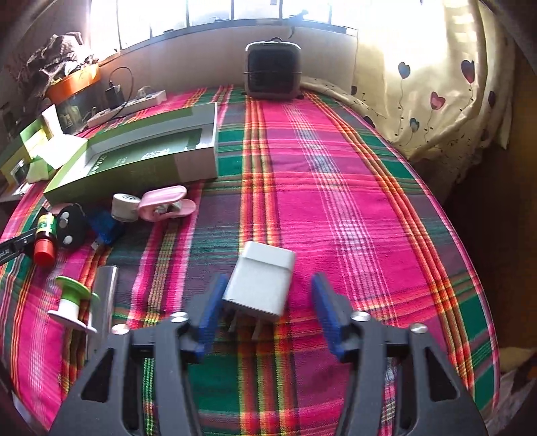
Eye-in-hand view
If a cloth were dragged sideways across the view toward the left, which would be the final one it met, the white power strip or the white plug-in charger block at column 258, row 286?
the white power strip
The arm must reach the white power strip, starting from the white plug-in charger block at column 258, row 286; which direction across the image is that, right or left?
left
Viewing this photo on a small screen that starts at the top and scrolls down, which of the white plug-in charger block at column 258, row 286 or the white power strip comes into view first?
the white power strip
